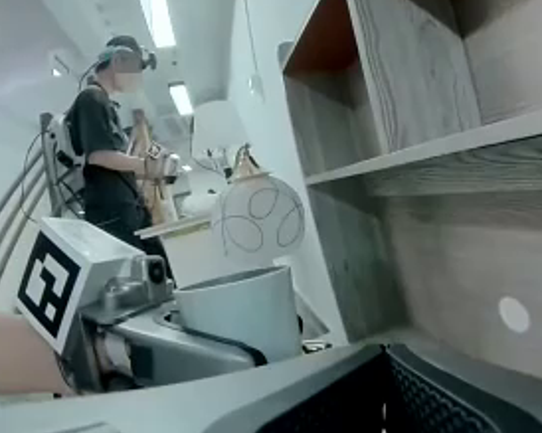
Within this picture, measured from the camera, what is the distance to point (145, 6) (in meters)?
1.869

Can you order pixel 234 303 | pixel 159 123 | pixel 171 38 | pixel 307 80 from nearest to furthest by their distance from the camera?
pixel 234 303
pixel 307 80
pixel 171 38
pixel 159 123

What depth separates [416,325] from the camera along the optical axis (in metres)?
0.526

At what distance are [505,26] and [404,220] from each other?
34.2 cm

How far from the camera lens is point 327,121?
544 millimetres

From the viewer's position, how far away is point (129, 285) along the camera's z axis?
221 mm

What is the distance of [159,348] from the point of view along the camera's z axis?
0.545 feet

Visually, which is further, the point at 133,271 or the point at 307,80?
the point at 307,80

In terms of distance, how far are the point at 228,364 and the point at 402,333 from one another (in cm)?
48.9

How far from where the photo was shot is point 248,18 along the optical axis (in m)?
1.547

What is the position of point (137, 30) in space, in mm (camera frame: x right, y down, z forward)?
(-1347, -1649, 2629)

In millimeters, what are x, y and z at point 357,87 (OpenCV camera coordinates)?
(144, -236, 504)

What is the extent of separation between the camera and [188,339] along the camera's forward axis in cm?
17.0

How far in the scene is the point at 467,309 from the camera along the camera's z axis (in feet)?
1.178

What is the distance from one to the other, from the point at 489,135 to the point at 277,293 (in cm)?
15.6

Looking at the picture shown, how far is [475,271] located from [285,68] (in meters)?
0.455

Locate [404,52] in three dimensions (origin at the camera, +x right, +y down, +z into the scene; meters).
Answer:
(0.117, -0.160, 0.243)

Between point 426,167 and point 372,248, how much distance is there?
0.248 m

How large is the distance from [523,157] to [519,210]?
66 millimetres

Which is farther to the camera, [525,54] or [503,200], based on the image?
[503,200]

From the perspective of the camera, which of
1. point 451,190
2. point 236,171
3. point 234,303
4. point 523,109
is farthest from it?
point 236,171

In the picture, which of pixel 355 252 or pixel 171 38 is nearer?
pixel 355 252

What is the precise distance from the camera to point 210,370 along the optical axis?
159mm
